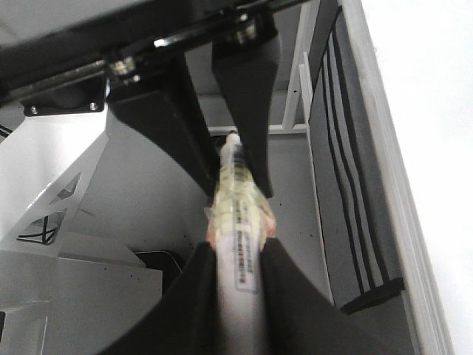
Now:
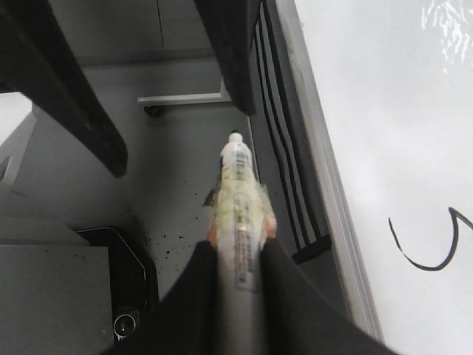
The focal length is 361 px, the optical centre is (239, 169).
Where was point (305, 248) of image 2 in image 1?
[370, 291]
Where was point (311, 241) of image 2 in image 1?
[377, 284]
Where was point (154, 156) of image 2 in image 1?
hidden
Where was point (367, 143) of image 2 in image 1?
[451, 174]
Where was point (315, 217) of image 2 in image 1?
[382, 257]
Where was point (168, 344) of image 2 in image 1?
on the gripper
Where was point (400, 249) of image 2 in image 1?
out of view
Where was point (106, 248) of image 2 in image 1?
[160, 271]
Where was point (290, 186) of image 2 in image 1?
[354, 221]
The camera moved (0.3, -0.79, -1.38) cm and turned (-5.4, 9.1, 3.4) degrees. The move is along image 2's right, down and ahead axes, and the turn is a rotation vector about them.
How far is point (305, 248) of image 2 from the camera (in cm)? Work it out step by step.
Same point in image 1: (370, 291)
Lens distortion: small
With the camera's turn undone = (370, 291) rotated by (5.4, -9.1, -3.4) degrees = (311, 244)
Parallax in x = 311 - 305 = 6 px, too small to triangulate
Estimated depth: about 46.9 cm
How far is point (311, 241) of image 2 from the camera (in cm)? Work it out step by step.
Same point in image 1: (377, 284)
Lens distortion: small
With the camera's turn undone = (377, 284) rotated by (5.4, -9.1, -3.4) degrees = (317, 237)
Parallax in x = 317 - 311 = 6 px, too small to triangulate
Estimated depth: about 44.6 cm
